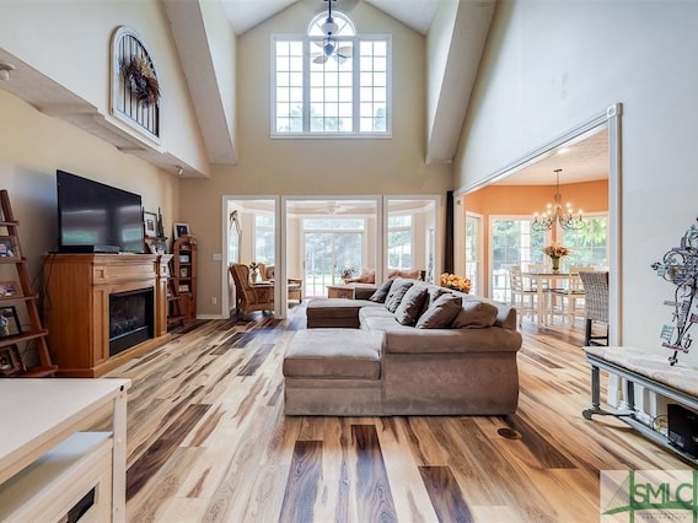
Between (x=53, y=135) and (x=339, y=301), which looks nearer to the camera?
(x=53, y=135)

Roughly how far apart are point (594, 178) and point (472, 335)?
616cm

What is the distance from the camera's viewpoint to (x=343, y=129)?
6928 mm

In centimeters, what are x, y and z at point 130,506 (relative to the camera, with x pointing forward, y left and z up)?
(179, 104, -116)

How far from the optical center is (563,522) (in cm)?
178

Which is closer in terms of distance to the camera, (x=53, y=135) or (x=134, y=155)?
(x=53, y=135)

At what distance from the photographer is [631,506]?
1915 millimetres

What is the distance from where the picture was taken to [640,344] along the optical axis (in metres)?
2.80

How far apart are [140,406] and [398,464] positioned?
1.95 m

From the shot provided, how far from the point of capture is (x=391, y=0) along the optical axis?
6.33 meters

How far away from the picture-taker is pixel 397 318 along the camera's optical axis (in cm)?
388

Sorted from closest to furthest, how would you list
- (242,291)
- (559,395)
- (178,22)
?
(559,395), (178,22), (242,291)

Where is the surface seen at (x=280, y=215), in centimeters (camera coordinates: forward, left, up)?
(678, 121, 81)

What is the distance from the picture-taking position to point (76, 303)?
3.45 meters

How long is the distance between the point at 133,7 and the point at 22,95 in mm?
1680

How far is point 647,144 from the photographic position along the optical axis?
2.71 m

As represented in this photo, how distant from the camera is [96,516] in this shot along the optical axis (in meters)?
1.29

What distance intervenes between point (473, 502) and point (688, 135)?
2.45 m

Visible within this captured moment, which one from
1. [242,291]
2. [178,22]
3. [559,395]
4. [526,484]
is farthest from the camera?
[242,291]

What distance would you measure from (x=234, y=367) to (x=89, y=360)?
130 cm

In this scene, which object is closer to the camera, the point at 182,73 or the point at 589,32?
the point at 589,32

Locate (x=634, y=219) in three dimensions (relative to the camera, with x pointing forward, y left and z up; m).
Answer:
(2.84, -2.02, 0.30)

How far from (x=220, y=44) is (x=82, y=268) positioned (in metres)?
4.05
